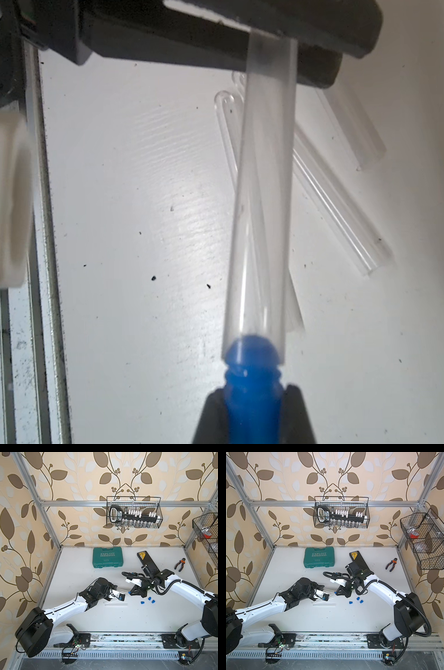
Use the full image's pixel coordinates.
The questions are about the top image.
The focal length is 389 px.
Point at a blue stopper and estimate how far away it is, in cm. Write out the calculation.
Pixel: (247, 389)
Edges: (224, 396), (281, 396)
Apparent size = 281 - 224 = 57 px
Actual size ≈ 1.2 cm
Distance from the camera = focal length · actual size / apparent size = 389 · 1.2 / 57 = 8.2 cm
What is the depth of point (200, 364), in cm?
23.5
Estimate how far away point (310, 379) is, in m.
0.21
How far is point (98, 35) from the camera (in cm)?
11.7
